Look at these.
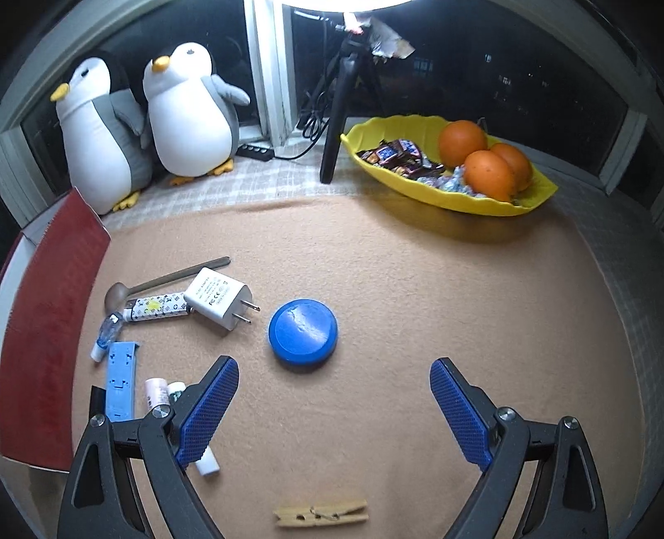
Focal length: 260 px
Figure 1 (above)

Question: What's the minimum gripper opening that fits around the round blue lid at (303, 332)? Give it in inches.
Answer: about 2.0 inches

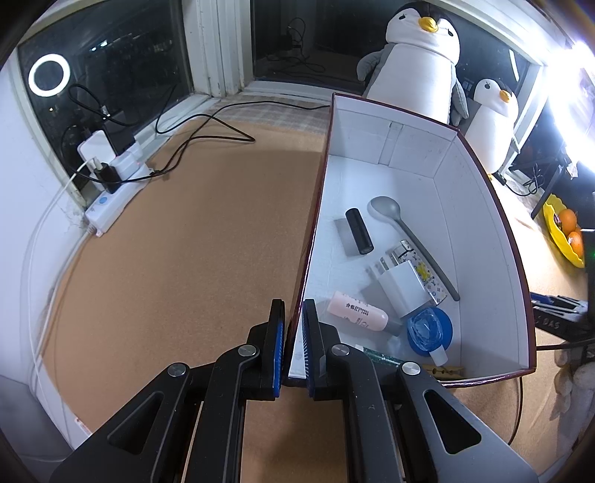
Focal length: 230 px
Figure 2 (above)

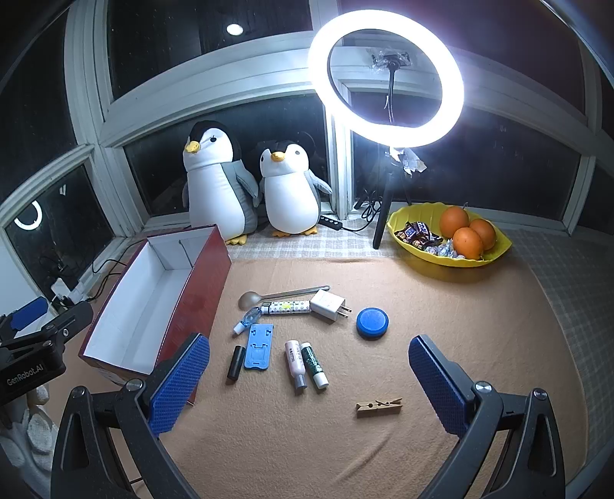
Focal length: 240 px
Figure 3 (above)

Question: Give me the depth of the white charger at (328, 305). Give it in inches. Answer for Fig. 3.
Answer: about 14.6 inches

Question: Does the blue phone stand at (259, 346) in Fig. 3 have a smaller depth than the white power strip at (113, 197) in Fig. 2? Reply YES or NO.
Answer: NO

